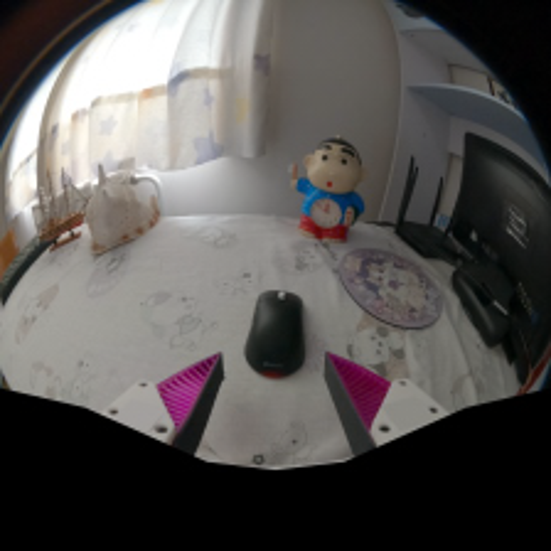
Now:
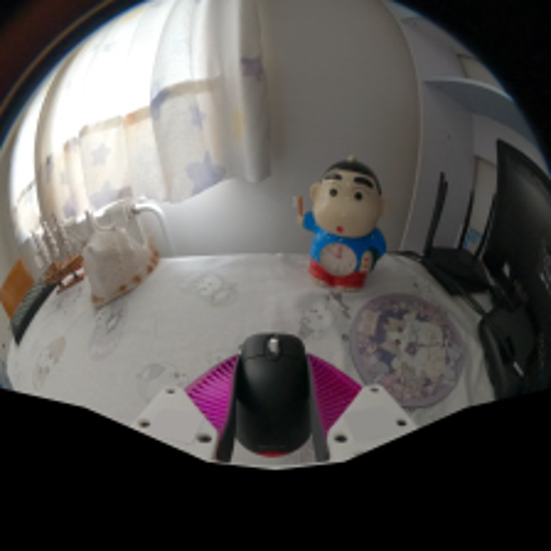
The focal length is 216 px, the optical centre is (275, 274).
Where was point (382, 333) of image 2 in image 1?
[366, 271]
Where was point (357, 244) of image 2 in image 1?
[342, 200]
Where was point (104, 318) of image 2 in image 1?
[104, 263]
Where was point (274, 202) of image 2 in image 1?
[264, 180]
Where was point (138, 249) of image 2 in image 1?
[144, 204]
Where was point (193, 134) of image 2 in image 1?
[203, 112]
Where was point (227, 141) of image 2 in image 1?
[229, 123]
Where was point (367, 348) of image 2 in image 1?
[355, 279]
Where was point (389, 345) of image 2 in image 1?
[374, 280]
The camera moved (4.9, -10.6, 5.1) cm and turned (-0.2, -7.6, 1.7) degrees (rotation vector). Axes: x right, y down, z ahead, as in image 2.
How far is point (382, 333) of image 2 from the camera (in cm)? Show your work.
Same point in image 1: (366, 271)
Lens distortion: too large to triangulate
Depth ≈ 30.4 cm
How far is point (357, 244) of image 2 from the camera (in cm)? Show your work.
Same point in image 1: (342, 200)
Lens distortion: too large to triangulate
Depth ≈ 32.4 cm
